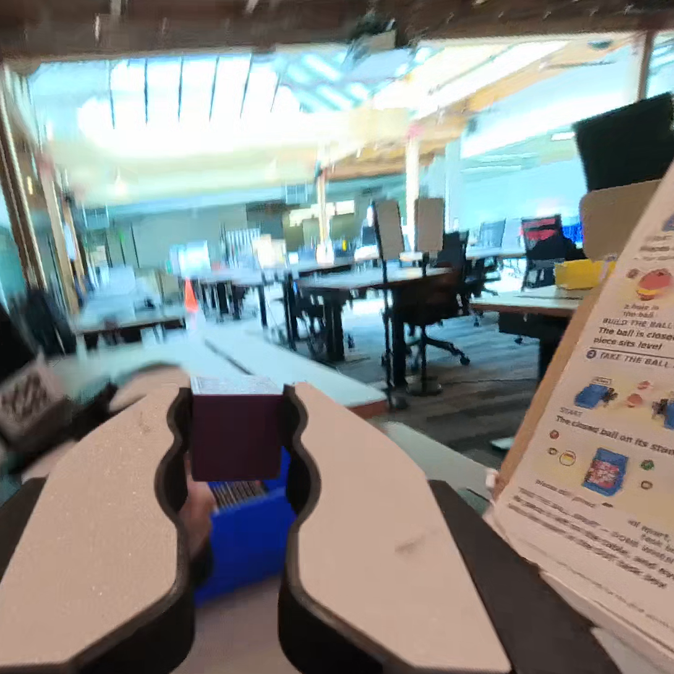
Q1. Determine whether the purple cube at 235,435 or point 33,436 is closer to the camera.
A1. the purple cube at 235,435

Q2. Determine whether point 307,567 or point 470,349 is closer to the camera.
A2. point 307,567

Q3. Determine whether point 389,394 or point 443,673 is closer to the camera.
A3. point 443,673

